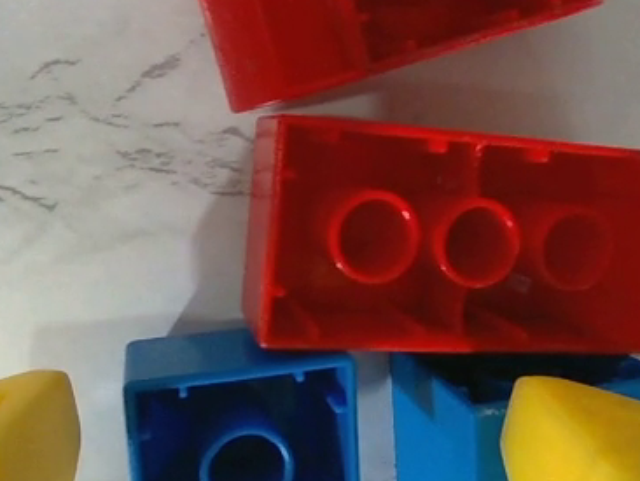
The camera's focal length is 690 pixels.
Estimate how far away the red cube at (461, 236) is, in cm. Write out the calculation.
True size ~ 3.1 cm
Edges: (453, 351), (470, 133)
Size in the image = sqrt((470 - 453)**2 + (351 - 133)**2) = 219 px
Depth = focal length * true size / size in the image = 690 * 3.1 / 219 = 9.8 cm
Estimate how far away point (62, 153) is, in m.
0.11
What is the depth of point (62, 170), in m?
0.11
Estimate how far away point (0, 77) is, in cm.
10.4
